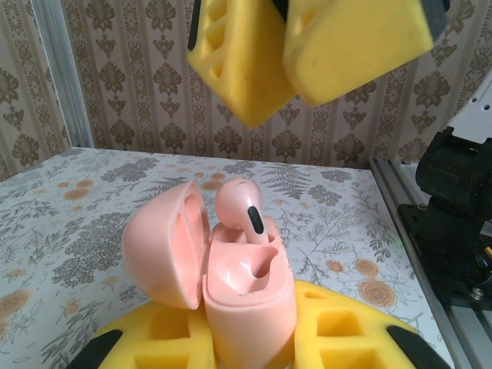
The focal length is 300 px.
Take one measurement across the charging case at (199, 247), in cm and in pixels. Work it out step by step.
True size: about 4.4 cm
Opposite edges: (148, 201), (293, 333)
Size in the image = sqrt((293 - 148)^2 + (333 - 201)^2) = 196 px
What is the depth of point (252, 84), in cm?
9.5
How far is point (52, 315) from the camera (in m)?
0.301
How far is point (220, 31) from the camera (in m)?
0.100
